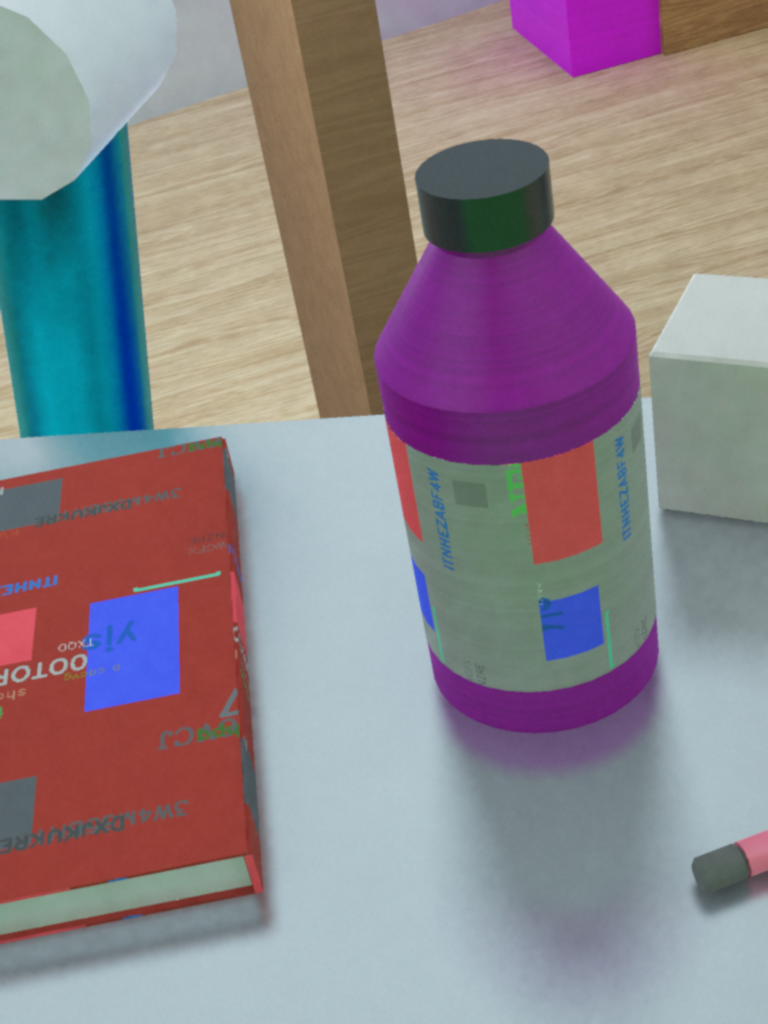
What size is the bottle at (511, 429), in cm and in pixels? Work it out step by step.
Physical size ≈ 15.2 cm
Endpoints: (489, 139), (535, 732)
Apparent size = √((535 - 489)² + (732 - 139)²) = 595 px
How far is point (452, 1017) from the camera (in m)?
0.347
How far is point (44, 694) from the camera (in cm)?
43.2
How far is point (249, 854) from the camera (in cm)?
37.5
